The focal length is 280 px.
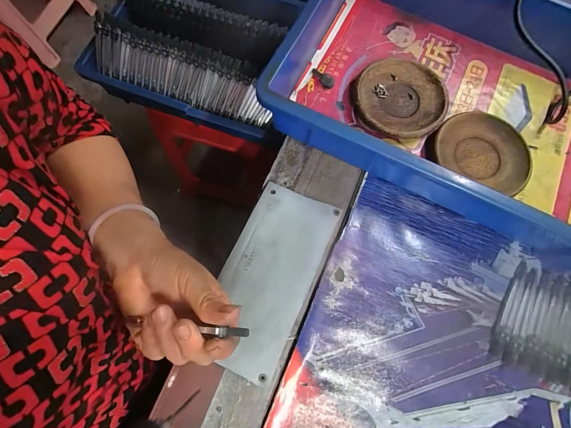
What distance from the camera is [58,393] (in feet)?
0.66

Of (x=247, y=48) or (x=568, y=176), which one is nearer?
(x=568, y=176)

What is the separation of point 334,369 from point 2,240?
0.29m

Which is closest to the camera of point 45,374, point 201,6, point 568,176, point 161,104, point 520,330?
point 45,374

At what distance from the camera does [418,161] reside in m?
0.27

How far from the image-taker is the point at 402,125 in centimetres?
34.4

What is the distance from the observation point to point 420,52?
0.38 m

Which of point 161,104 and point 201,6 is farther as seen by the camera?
point 201,6

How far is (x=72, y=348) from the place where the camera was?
21.1 centimetres

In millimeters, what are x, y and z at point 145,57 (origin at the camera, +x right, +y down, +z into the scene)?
(-242, -271, 480)

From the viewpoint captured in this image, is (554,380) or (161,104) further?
(161,104)

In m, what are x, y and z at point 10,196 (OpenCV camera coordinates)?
(-0.179, -0.012, 0.181)

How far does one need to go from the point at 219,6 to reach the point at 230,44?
9.0 cm

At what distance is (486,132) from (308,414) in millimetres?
385

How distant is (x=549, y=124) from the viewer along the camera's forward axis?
1.182ft

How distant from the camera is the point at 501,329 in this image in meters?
0.30

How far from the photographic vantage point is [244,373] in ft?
0.92

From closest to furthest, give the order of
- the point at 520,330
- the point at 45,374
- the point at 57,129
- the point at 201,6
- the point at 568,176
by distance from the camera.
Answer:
the point at 45,374 < the point at 57,129 < the point at 520,330 < the point at 568,176 < the point at 201,6

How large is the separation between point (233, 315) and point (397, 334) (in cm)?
19.6

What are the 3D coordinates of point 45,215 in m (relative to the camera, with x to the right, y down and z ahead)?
(-0.172, 0.001, 0.199)

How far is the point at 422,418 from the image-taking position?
28.0 centimetres

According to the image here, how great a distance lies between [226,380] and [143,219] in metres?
0.18

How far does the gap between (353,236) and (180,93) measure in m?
0.40
